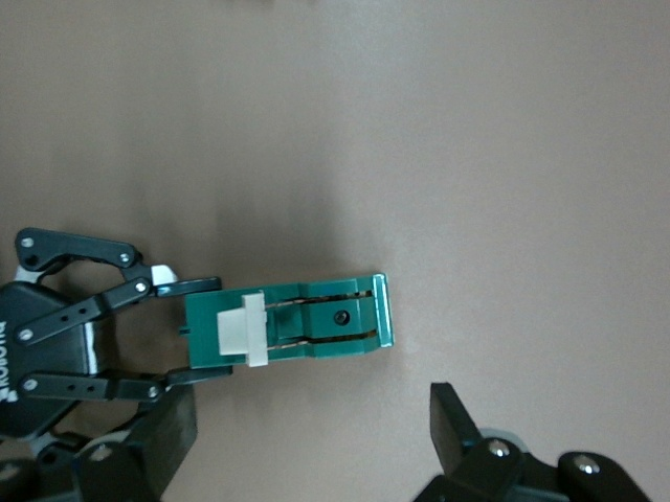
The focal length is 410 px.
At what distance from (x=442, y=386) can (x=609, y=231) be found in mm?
197

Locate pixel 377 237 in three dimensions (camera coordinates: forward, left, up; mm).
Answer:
(264, -26, 10)

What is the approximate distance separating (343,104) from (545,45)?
0.471 feet

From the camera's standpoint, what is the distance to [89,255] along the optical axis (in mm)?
217

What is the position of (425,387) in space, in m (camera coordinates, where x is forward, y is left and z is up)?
(0.259, -0.056, -0.086)

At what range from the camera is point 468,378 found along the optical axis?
0.259 metres

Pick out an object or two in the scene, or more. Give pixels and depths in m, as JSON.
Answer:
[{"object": "load switch", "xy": [315, 323], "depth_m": 0.216}]

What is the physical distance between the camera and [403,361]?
0.852 feet

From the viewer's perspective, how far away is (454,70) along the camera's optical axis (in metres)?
0.271

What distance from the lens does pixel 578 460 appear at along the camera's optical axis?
0.321ft

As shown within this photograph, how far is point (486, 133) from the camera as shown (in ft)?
0.881

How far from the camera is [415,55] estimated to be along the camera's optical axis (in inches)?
10.69

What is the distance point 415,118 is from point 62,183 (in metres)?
0.237

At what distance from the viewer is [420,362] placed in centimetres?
26.0

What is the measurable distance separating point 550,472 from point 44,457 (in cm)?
23.7
